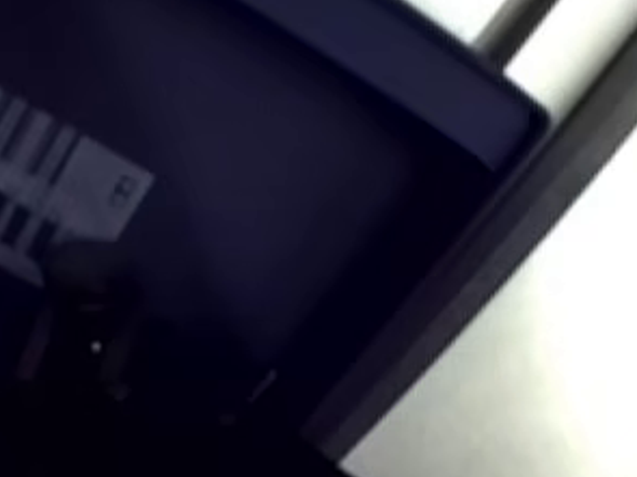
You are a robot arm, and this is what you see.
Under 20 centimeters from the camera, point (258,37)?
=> Yep.
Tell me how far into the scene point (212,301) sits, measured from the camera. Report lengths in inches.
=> Approx. 7.0 inches.
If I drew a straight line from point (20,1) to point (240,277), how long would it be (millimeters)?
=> Approx. 74 millimeters.
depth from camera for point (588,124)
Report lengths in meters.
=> Approx. 0.173 meters.
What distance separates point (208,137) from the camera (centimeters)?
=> Approx. 16.3 centimeters.
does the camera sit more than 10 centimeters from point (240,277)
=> Yep.
